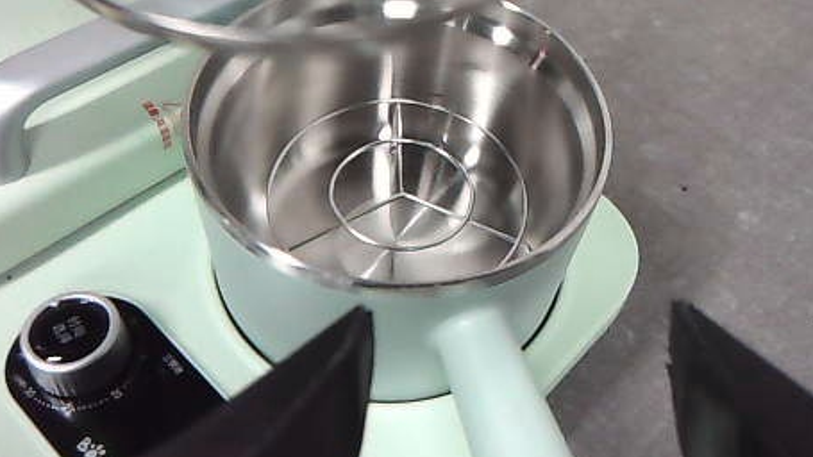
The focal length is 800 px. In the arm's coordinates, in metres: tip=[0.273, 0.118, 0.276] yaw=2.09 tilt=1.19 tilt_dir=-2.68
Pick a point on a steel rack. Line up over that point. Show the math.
Steel rack: pixel (402, 181)
Spot straight below the gripper: below the picture
Offset right in the picture ≈ -0.030 m
Offset up in the picture ≈ 0.178 m
Picture right, in the arm's axes = (cos(yaw), sin(yaw)) = (cos(2.09), sin(2.09)) = (-0.496, 0.868)
Picture up, in the arm's axes = (-sin(yaw), cos(yaw)) = (-0.868, -0.496)
Move = offset right × picture right + offset up × picture up = -0.030 × (-0.496, 0.868) + 0.178 × (-0.868, -0.496) = (-0.140, -0.114) m
New position = tip + move = (0.273, 0.118) + (-0.140, -0.114) = (0.133, 0.004) m
Distance to move = √((-0.140)² + (-0.114)²) = 0.181 m
Lined up to begin with (within 0.02 m)? 0.181 ≥ 0.02, so no
